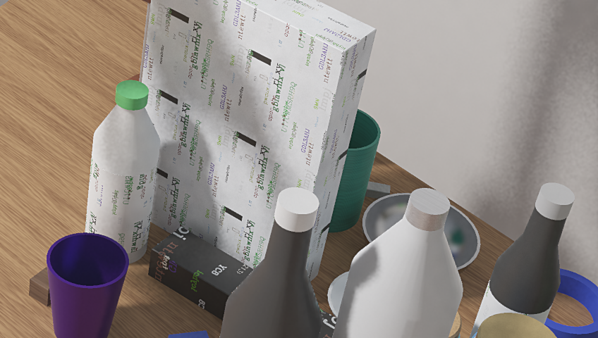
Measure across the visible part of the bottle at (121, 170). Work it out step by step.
Physical size ≈ 6.2 cm
Edges: (91, 167), (156, 175)
Size in pixels = √((156 − 91)² + (175 − 167)²) = 65 px
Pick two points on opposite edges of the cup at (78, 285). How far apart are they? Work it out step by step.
Physical size ≈ 6.5 cm
Edges: (49, 285), (123, 285)
Size in pixels = 123 − 49 = 74 px
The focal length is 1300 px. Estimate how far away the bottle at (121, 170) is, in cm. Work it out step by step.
Depth = focal length × physical size / size in pixels = 1300 × 6.2 / 65 = 124.0 cm
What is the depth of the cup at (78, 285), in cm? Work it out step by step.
Depth = focal length × physical size / size in pixels = 1300 × 6.5 / 74 = 114.2 cm
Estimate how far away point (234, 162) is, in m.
1.240
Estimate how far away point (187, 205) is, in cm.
130.6
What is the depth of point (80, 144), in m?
1.431
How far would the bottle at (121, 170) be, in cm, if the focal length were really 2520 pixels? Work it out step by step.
Depth = focal length × physical size / size in pixels = 2520 × 6.2 / 65 = 240.4 cm
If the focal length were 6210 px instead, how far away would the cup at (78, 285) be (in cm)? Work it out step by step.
Depth = focal length × physical size / size in pixels = 6210 × 6.5 / 74 = 545.5 cm
